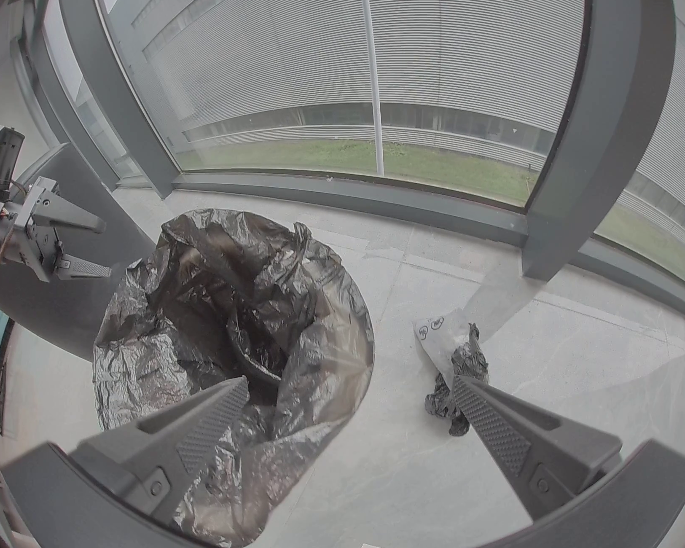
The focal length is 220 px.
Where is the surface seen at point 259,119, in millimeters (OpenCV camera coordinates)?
(-245, -449, 533)

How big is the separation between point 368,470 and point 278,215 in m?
0.629

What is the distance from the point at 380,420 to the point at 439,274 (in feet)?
0.962

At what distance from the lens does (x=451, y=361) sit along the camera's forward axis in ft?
0.890

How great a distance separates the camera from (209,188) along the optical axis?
0.779 metres

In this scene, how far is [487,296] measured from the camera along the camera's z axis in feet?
1.242

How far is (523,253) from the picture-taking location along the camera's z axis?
39.7cm

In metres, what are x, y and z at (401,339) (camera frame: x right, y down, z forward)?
(0.103, 0.115, 0.366)

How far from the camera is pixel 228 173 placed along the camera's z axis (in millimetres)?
756

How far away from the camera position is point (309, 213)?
0.595 m

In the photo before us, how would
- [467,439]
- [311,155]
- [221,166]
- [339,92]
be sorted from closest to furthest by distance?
[467,439] → [339,92] → [311,155] → [221,166]

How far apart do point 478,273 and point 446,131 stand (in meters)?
0.305

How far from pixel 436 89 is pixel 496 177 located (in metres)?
0.230

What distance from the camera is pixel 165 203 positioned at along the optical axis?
2.827 ft

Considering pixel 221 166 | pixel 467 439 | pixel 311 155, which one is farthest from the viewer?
pixel 221 166

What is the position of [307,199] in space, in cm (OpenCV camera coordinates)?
(-10.0, -21.4, 60.5)

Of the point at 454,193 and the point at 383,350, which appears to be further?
the point at 454,193

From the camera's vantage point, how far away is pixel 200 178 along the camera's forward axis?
805mm

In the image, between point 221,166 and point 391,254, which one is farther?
point 221,166

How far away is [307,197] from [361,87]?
316mm

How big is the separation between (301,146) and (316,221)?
22.9cm

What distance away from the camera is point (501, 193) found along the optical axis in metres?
0.423

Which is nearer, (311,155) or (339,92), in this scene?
(339,92)
